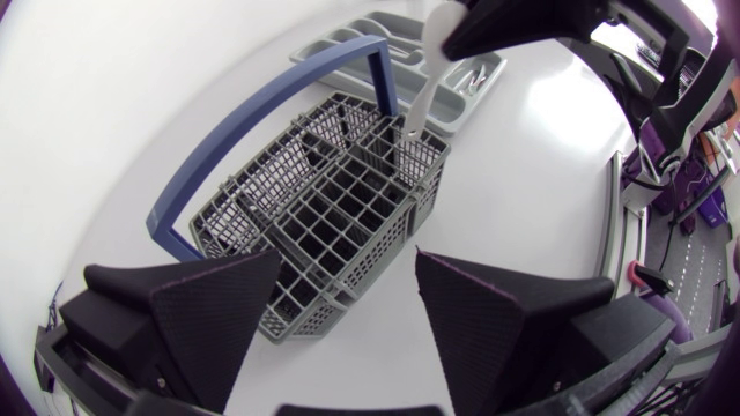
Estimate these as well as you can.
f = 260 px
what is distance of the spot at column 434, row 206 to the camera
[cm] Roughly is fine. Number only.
32
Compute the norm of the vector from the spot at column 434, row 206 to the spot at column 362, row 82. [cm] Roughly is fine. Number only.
22
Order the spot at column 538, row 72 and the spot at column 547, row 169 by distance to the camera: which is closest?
spot at column 547, row 169
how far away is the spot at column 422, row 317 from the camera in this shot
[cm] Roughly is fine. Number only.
26
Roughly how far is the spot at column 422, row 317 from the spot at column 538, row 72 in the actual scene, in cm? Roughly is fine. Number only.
57
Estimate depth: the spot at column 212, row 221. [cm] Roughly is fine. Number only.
21
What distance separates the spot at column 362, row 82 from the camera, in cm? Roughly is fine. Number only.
40
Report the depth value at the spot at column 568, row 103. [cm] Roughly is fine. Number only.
40
